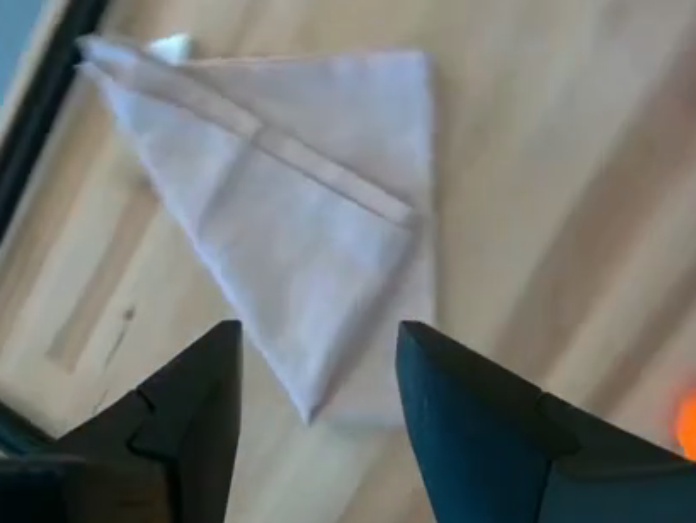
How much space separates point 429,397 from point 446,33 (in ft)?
0.97

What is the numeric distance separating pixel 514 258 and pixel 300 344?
14.2 centimetres

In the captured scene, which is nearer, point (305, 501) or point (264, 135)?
point (264, 135)

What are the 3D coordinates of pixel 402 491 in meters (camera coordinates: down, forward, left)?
(0.150, 0.367, -0.034)

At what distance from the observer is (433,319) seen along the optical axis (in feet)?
1.16

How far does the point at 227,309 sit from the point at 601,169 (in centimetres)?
24.4

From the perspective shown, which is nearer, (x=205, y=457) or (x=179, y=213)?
(x=205, y=457)

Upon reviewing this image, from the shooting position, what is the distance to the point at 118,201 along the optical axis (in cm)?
36.3

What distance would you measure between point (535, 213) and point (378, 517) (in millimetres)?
219

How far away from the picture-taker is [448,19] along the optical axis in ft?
1.10

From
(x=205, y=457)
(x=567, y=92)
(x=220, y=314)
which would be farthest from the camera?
(x=220, y=314)

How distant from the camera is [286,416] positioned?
0.37m

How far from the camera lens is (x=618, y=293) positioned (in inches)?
13.55

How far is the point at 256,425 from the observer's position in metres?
0.37

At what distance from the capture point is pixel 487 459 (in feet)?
0.24

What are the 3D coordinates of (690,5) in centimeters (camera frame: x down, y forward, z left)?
(-14.1, 32.6, -18.7)

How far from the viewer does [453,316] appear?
350 mm
